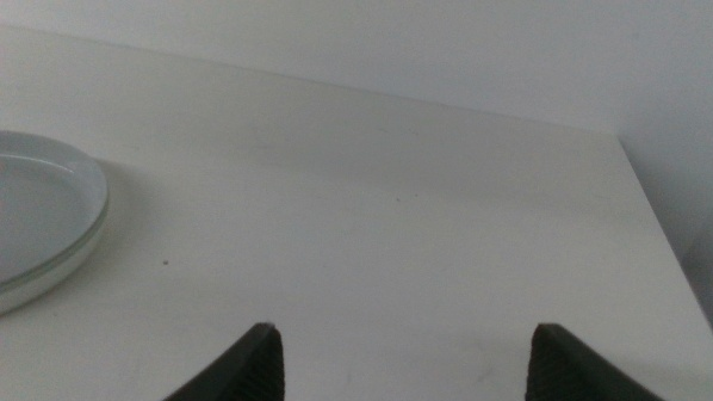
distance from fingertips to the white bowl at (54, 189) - 14.1in
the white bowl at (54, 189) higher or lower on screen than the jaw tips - higher
